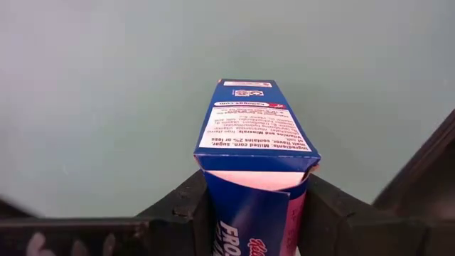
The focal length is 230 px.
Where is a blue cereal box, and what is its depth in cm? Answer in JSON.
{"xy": [255, 135], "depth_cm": 8.1}
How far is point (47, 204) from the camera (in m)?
0.240
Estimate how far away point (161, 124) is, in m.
0.217
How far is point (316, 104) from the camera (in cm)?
21.0
